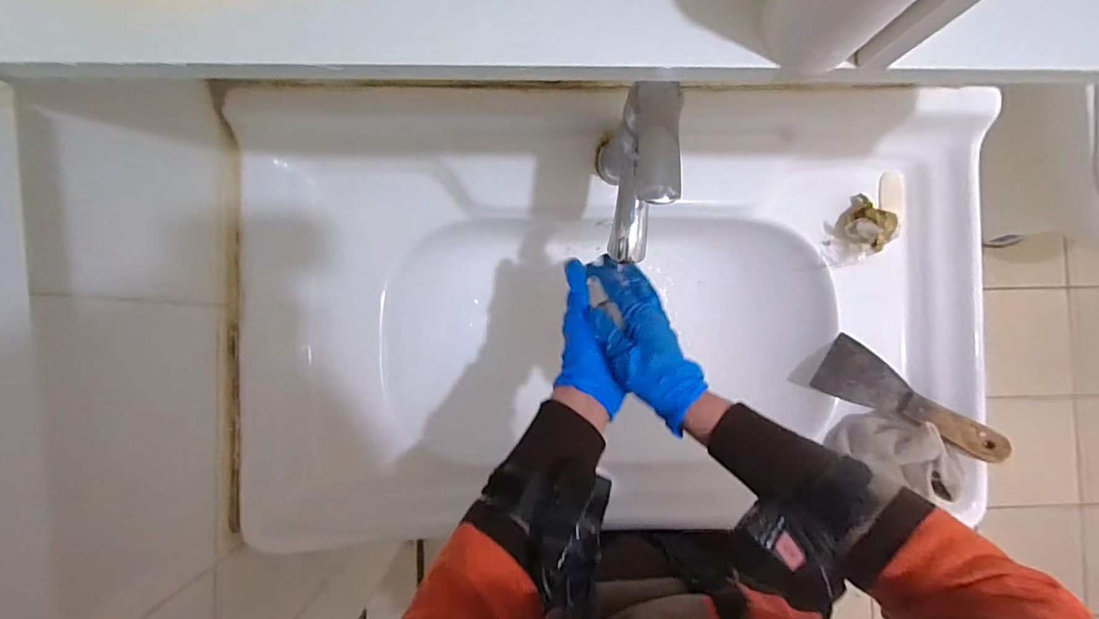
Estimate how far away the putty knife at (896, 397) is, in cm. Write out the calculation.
Opposite edges: (822, 357), (1011, 452)
Physical span across the view ≈ 23.9 cm
Apparent span = √((1011 − 822)² + (452 − 357)²) = 212 px
Focal length ≈ 490 px
Depth = focal length × physical span ÷ apparent span = 490 × 23.9 ÷ 212 = 55.2 cm
